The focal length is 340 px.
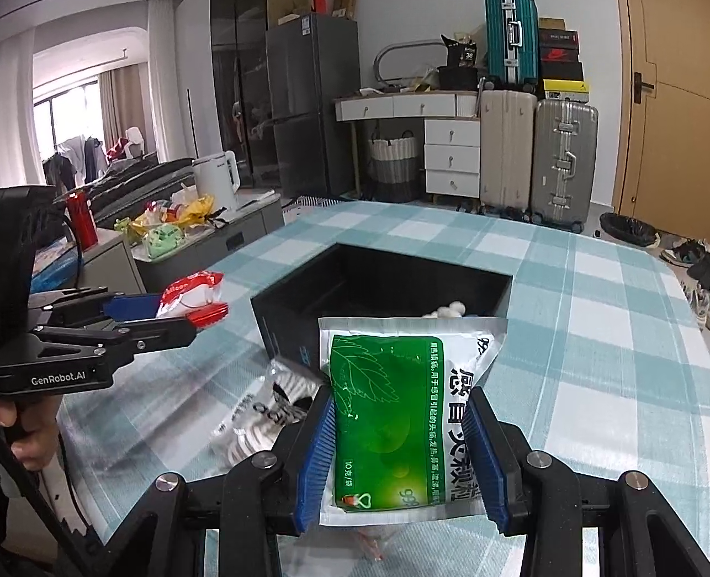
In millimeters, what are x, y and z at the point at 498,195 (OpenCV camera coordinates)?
(810, -552, 1779)

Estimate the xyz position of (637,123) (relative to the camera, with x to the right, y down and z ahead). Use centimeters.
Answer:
(169.8, -109.8, 137.8)

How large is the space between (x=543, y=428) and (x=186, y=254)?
1.006 metres

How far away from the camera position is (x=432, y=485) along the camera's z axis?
95 mm

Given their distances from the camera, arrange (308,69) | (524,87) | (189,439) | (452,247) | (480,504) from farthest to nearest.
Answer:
(308,69), (524,87), (452,247), (189,439), (480,504)

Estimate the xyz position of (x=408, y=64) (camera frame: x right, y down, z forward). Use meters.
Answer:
(0.310, -1.567, 1.972)

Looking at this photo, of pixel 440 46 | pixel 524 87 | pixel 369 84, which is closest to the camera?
pixel 524 87

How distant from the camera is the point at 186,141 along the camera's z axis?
3092 millimetres

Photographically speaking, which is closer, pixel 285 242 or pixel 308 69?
pixel 285 242

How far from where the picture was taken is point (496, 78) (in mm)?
1487

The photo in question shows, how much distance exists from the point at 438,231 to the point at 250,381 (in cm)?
38.5

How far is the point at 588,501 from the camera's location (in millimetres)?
54

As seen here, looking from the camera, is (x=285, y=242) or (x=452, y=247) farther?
(x=285, y=242)

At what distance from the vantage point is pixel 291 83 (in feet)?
6.978

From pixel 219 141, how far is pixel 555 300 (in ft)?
10.612

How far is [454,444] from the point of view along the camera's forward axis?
98 mm

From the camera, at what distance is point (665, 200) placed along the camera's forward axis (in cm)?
146.5

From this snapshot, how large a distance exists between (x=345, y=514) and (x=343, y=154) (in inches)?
97.11

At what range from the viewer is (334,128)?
7.238ft

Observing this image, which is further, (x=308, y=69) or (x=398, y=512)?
(x=308, y=69)

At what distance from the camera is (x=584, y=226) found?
5.266 feet

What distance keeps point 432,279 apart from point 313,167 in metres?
2.293

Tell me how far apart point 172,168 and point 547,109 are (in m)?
2.149
